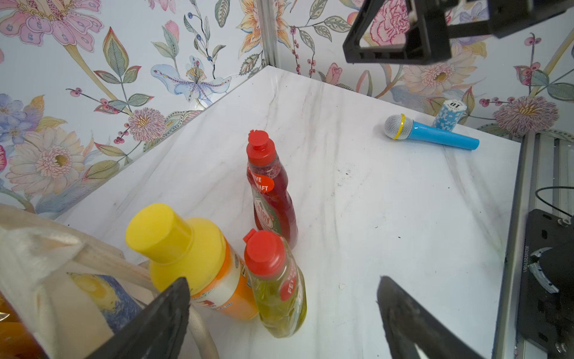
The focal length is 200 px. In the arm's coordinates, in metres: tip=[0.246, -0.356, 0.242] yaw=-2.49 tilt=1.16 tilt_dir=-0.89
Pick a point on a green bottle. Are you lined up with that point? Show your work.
Green bottle: at (279, 289)
Going straight down, the gripper lands at: (294, 318)
Offset right in the image ≈ -0.008 m
Offset up in the image ≈ 0.014 m
Image right, in the arm's axes = (cos(yaw), sin(yaw)) = (cos(-2.49), sin(-2.49)) = (-0.795, -0.606)
Image up, in the arm's axes = (-sin(yaw), cos(yaw)) = (0.606, -0.795)
Move = offset right × image right + offset up × image up = -0.008 × (-0.795, -0.606) + 0.014 × (0.606, -0.795) = (0.015, -0.006) m
Goal = tip + move = (0.246, -0.356) + (0.015, -0.006) = (0.261, -0.362) m
Distance to move = √(0.015² + (-0.006)²) = 0.016 m
Lined up (within 0.02 m)? 0.016 < 0.02, so yes
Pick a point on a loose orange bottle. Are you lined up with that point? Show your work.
Loose orange bottle: at (199, 261)
Going straight down, the gripper lands at: (294, 318)
Offset right in the image ≈ -0.059 m
Offset up in the image ≈ 0.023 m
Image right, in the arm's axes = (cos(yaw), sin(yaw)) = (cos(-2.49), sin(-2.49)) = (-0.795, -0.606)
Image up, in the arm's axes = (-sin(yaw), cos(yaw)) = (0.606, -0.795)
Move = offset right × image right + offset up × image up = -0.059 × (-0.795, -0.606) + 0.023 × (0.606, -0.795) = (0.061, 0.017) m
Goal = tip + move = (0.246, -0.356) + (0.061, 0.017) = (0.307, -0.339) m
Distance to move = √(0.061² + 0.017²) = 0.063 m
Lined up (within 0.02 m)? 0.063 ≥ 0.02, so no
